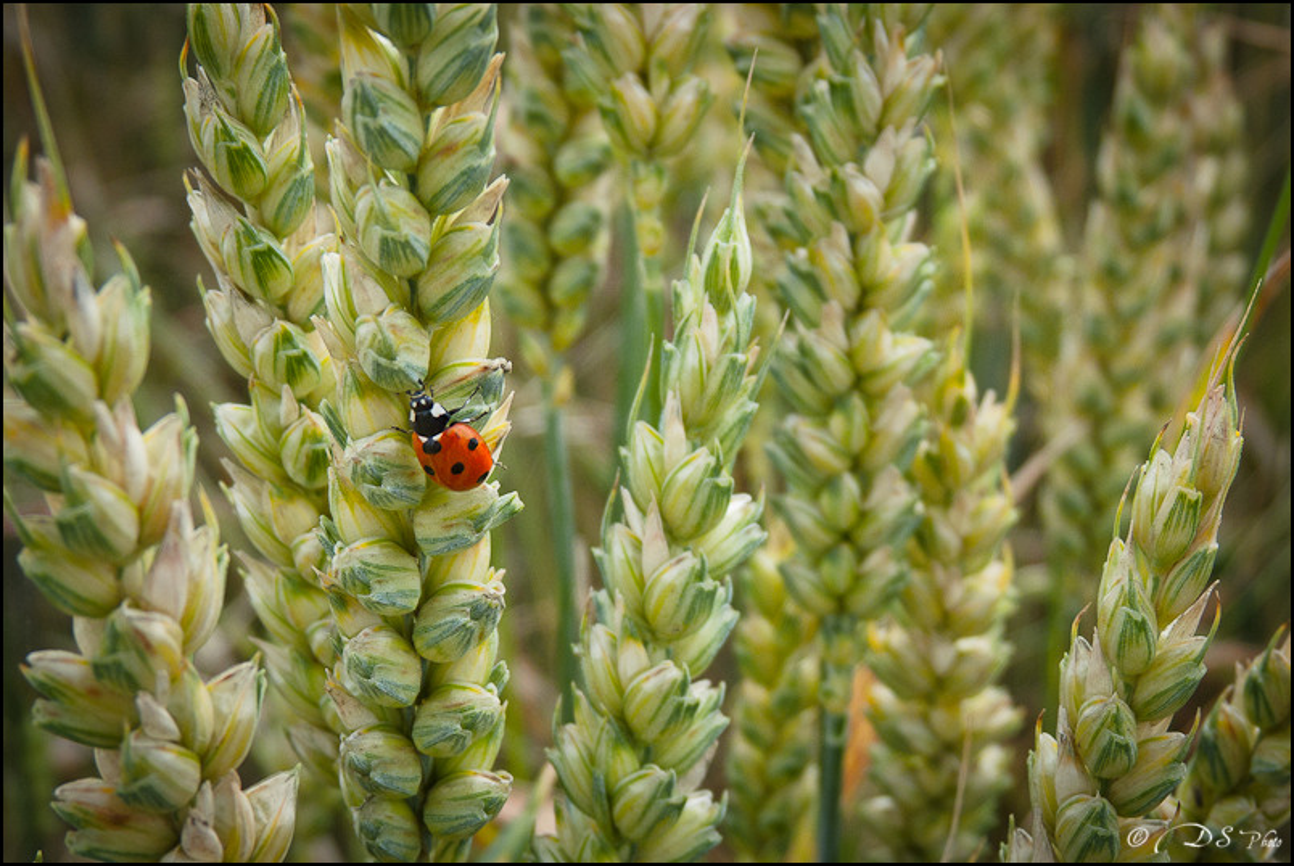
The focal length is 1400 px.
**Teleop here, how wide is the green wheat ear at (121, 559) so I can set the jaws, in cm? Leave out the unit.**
1.1

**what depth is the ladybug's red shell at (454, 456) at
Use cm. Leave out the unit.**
8.7

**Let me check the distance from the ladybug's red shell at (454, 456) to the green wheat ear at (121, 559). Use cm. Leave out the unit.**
2.0

